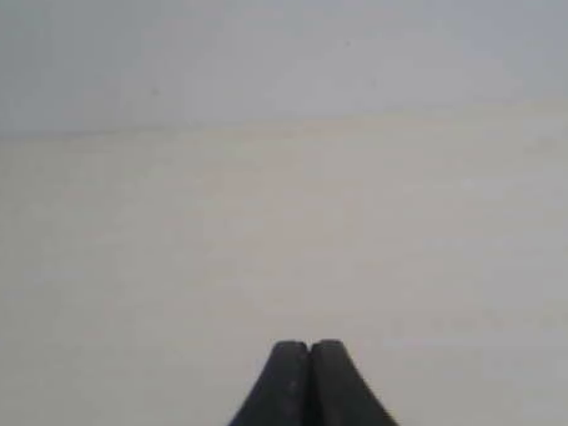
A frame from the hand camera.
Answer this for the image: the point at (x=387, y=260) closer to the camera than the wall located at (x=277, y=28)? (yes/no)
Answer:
Yes
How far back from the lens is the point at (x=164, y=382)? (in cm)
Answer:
38.1 cm
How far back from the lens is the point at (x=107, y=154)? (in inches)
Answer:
25.8 in
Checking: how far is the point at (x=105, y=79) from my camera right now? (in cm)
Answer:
68.2 cm
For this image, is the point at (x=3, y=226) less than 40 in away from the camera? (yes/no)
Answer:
Yes
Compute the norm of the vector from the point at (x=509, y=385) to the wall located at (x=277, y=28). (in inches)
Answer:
17.3 in
